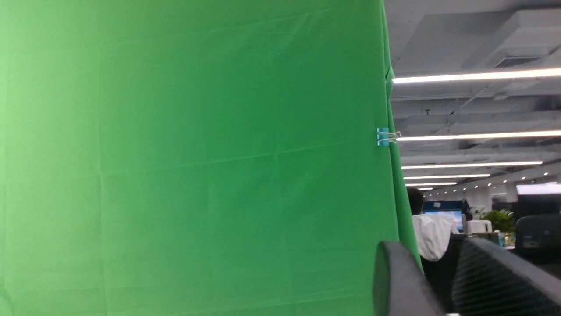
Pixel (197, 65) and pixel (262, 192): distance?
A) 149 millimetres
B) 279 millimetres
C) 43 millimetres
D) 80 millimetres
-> B
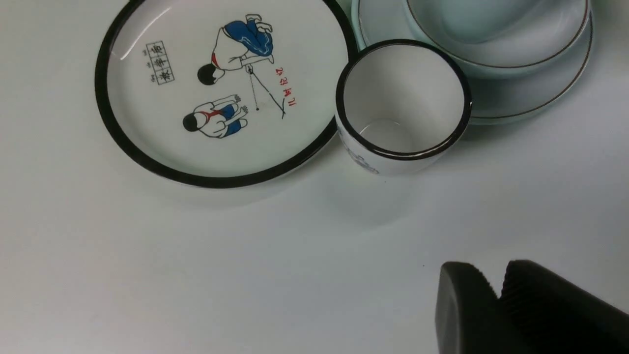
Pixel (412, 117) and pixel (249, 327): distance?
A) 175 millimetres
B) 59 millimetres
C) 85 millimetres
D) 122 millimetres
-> A
